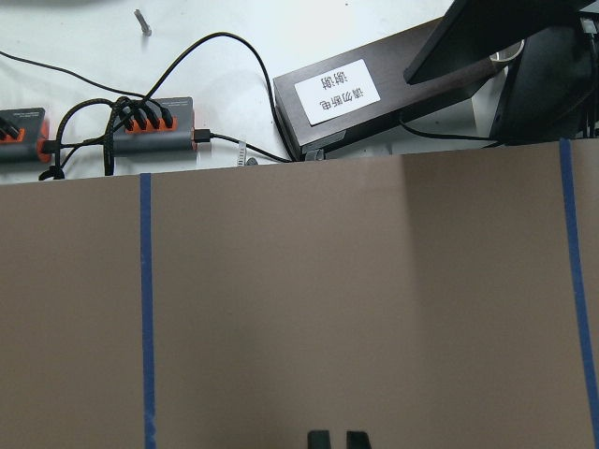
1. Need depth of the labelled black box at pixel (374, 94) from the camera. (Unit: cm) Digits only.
45.8
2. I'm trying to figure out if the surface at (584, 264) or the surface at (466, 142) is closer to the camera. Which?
surface at (584, 264)
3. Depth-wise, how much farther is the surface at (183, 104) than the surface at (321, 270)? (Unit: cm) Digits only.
9.8
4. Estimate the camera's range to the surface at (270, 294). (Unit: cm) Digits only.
40.0
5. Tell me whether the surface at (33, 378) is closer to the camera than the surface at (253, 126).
Yes
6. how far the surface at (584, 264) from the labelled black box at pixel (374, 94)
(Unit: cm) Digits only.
26.2
